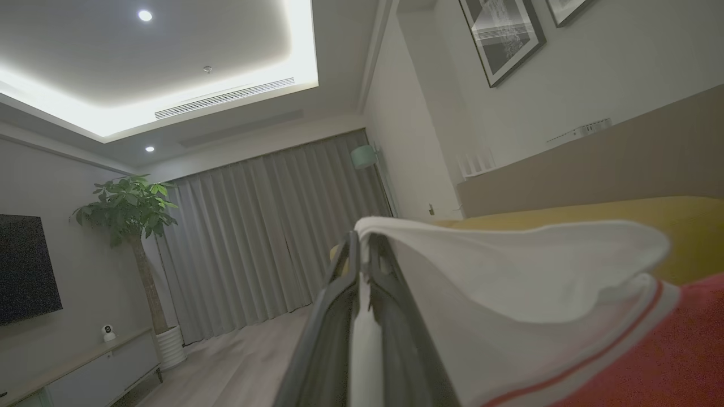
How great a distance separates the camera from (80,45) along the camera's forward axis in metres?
1.66

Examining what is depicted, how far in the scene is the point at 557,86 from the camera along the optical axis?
1.19 meters

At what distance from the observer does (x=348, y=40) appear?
7.800 ft

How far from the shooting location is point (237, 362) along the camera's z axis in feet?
7.55

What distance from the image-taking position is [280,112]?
3.26m

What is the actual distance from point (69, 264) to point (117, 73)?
1.57m

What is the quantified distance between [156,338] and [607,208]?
3263mm

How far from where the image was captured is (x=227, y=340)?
3.07 meters

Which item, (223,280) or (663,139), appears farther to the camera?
(223,280)

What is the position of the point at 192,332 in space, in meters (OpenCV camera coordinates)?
(-2.117, 1.444, 3.357)

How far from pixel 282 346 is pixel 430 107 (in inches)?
88.06

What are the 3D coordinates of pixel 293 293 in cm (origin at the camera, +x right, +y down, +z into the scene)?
(-87.9, 98.8, 352.2)

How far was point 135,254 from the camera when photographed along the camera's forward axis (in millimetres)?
2727

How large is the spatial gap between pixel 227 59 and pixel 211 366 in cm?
263.4

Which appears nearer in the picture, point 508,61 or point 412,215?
point 508,61

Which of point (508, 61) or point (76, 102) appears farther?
point (76, 102)

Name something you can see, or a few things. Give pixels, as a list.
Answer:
- garment (509, 272)

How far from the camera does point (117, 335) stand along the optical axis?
238.2 centimetres
